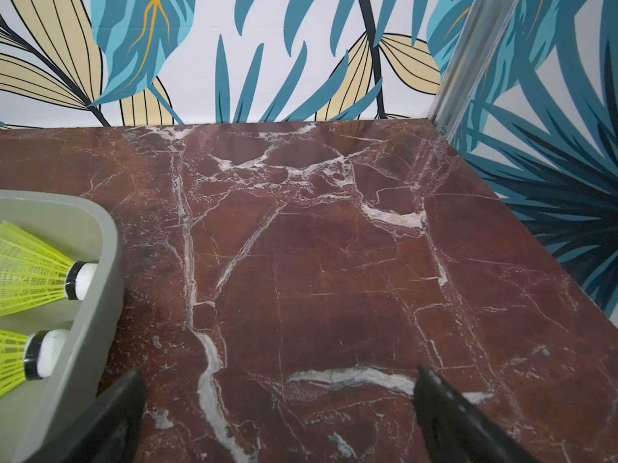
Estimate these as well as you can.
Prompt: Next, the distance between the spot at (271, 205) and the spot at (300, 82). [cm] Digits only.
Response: 21.9

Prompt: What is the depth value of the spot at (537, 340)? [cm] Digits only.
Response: 22.2

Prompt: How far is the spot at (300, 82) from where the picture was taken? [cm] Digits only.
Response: 40.2

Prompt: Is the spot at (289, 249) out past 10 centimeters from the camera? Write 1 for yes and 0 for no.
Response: 1

